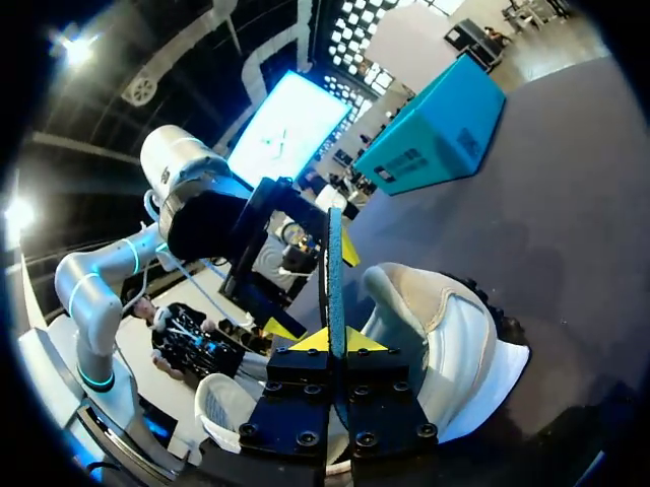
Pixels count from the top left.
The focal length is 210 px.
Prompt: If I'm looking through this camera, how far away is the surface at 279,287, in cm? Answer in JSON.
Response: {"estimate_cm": 313.4}

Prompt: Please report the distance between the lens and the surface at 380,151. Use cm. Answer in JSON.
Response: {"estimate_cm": 42.7}

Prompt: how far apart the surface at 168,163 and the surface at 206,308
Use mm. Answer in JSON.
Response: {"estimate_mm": 4590}

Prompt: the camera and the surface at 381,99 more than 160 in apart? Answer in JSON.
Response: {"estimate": true}

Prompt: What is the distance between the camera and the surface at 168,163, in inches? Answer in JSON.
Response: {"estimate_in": 7.2}

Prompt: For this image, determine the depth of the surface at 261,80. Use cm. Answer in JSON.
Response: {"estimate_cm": 422.1}

